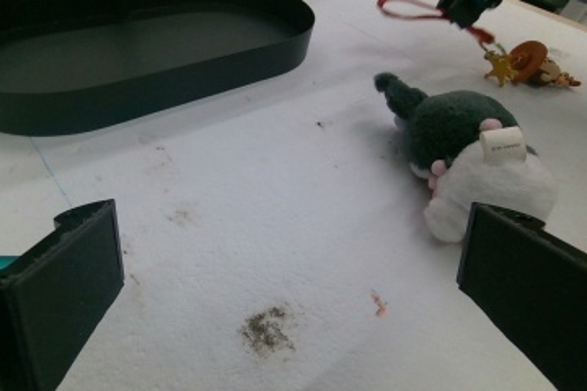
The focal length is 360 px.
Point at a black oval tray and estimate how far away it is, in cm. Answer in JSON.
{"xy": [61, 67], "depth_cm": 26.5}
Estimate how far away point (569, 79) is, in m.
0.346
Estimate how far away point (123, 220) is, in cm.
18.2
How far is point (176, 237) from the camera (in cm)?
17.9
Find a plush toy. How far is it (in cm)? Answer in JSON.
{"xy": [445, 123], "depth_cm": 20.0}
